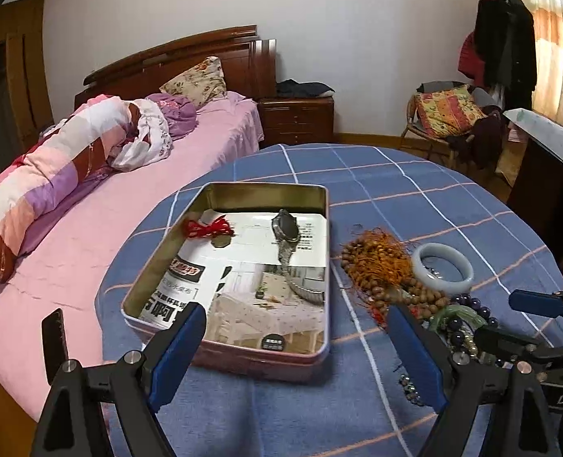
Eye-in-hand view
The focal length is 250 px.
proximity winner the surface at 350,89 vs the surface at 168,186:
the surface at 168,186
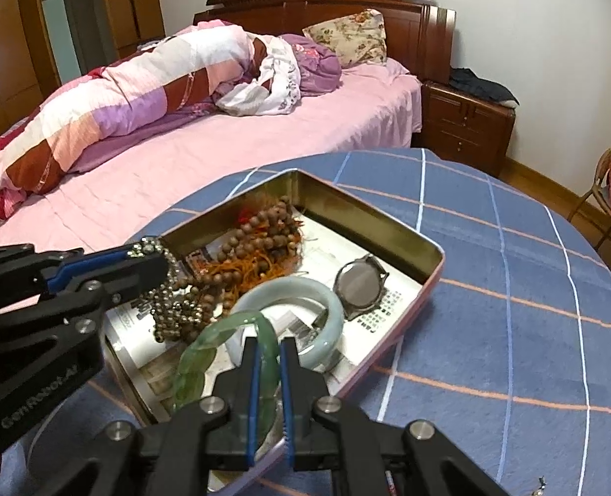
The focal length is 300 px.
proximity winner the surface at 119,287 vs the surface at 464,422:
the surface at 119,287
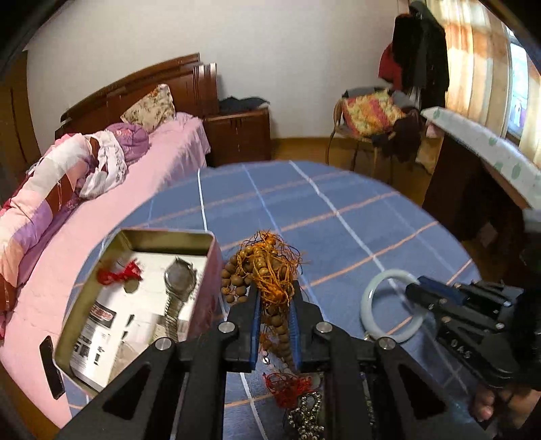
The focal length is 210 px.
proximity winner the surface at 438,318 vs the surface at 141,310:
the surface at 438,318
